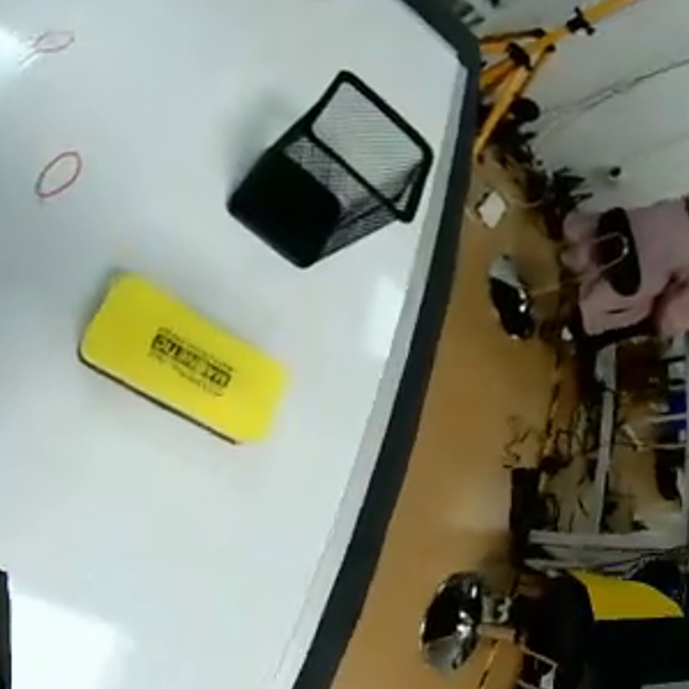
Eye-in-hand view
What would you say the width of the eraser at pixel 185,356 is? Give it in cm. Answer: about 5.4 cm
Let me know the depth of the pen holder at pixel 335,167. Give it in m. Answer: about 0.231 m
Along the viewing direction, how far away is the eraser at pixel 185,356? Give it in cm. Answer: about 24.5 cm
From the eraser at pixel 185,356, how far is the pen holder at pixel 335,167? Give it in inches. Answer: about 4.9 in
